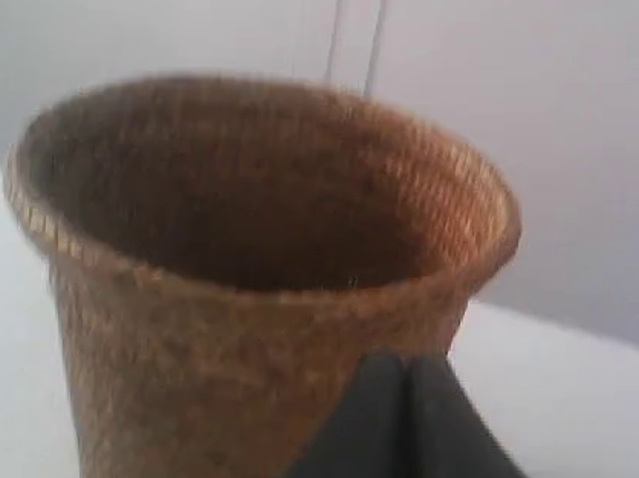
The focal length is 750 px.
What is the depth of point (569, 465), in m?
0.61
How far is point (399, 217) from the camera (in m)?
0.51
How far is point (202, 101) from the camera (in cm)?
49.1
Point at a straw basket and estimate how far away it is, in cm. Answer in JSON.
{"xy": [242, 234], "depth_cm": 53.6}
